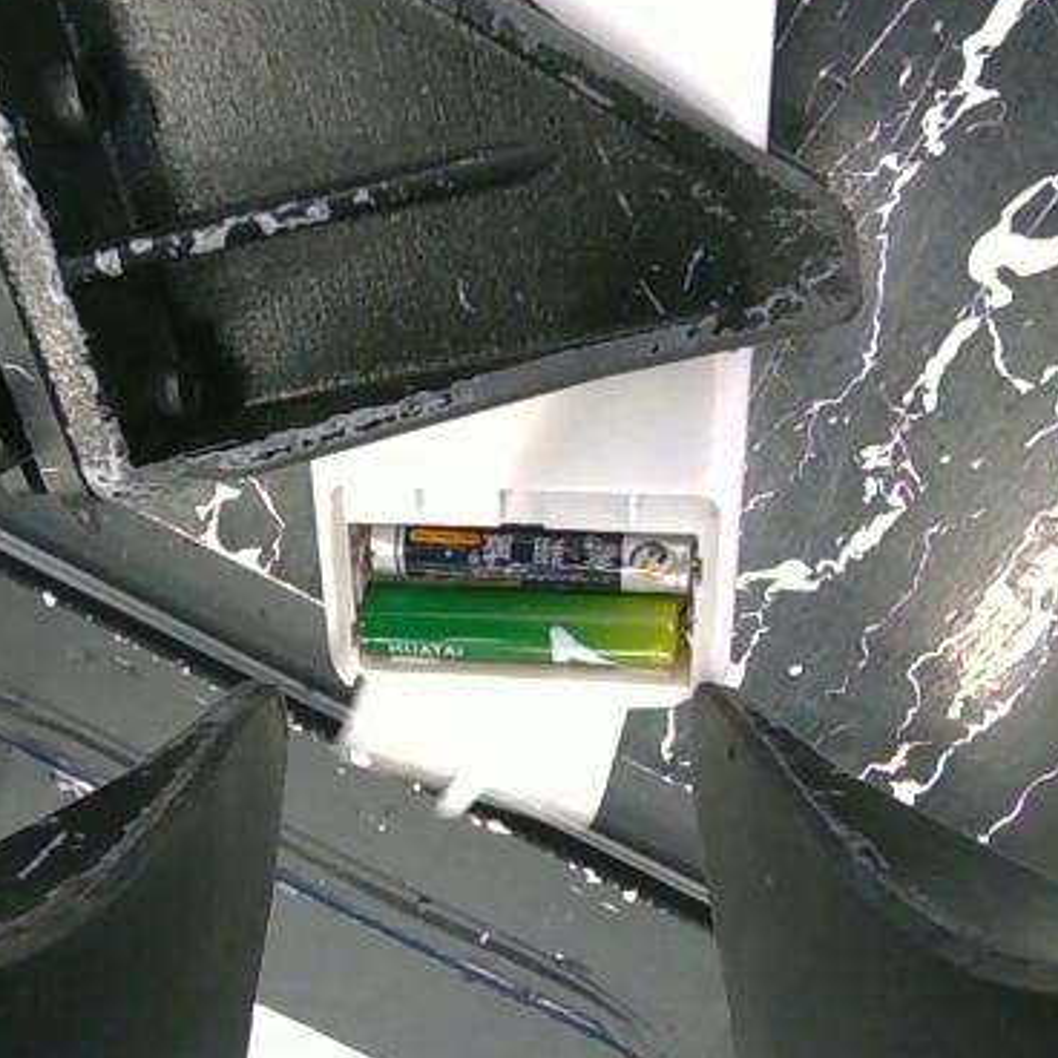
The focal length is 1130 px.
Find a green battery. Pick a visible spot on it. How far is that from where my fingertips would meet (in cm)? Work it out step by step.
Where the fingertips would meet: at (492, 717), depth: about 14.9 cm
Green battery: at (415, 622), depth: about 14.9 cm
Ahead = object depth - fingertip depth = 14.9 - 14.9 = 0.0 cm
Right of the fingertips: about -1.0 cm
Down from the fingertips: about -1.2 cm
Distance = sqrt(ahead^2 + right^2 + down^2) = sqrt(0.0^2 + (-1.0)^2 + (-1.2)^2) = 1.6 cm
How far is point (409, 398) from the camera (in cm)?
11.8
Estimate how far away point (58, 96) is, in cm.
10.7
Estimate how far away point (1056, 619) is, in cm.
31.3
